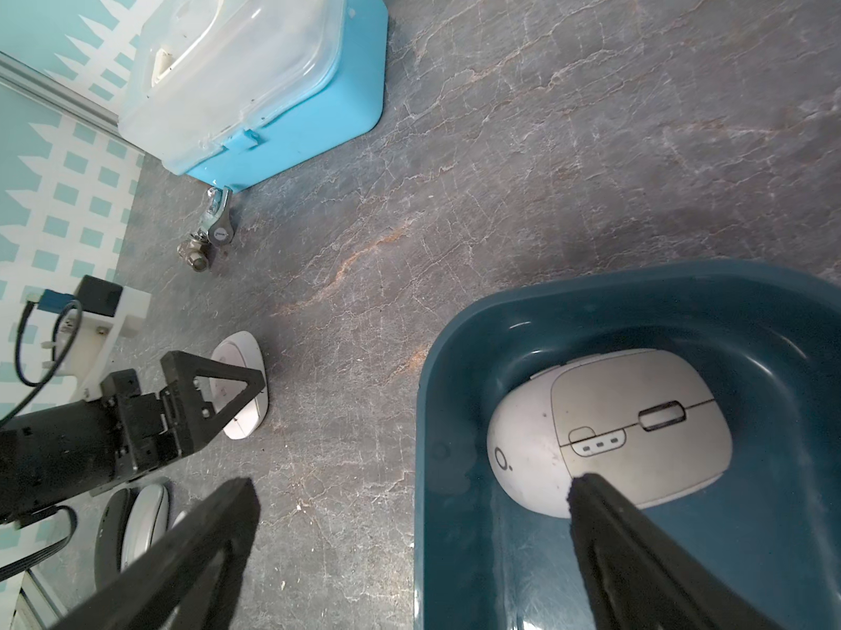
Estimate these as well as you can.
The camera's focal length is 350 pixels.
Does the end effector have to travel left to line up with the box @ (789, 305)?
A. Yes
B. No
B. No
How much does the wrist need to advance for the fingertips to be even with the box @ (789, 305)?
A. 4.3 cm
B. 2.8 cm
A. 4.3 cm
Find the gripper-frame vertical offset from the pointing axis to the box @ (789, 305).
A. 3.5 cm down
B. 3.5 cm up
B. 3.5 cm up
